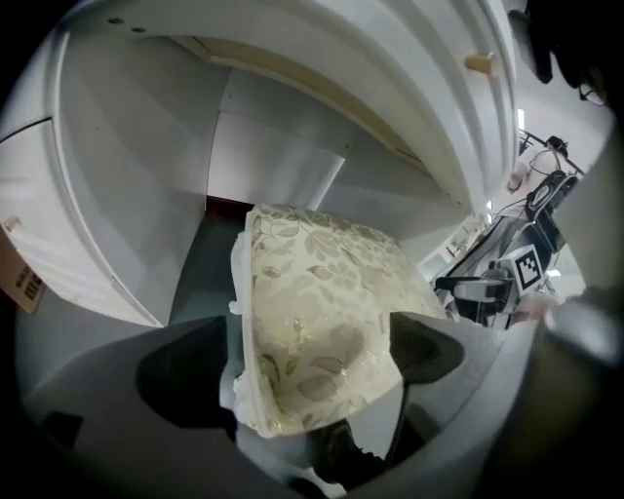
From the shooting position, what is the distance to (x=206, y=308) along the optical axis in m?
0.413

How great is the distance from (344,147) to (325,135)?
0.108 meters

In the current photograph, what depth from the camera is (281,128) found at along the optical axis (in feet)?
1.592

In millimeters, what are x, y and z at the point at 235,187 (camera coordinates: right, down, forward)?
(-371, -297, 643)

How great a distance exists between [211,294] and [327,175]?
73.1cm

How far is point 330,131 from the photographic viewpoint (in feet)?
1.724

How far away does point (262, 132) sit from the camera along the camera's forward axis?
48.3 cm

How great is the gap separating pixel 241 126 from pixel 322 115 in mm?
322

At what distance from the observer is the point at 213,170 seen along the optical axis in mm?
547

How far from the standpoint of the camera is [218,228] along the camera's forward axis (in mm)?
679

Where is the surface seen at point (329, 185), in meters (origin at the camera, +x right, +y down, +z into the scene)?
(0.091, -0.328, 0.732)

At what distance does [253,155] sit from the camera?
55.0 cm

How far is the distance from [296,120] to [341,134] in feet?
0.661

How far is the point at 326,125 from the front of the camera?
1.649 feet

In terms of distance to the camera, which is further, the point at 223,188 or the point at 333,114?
the point at 223,188

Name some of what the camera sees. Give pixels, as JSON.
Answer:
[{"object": "stool", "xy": [322, 302]}, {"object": "brown card tag", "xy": [24, 283]}, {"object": "table", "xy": [293, 59]}]

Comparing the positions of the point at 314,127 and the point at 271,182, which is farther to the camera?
the point at 271,182
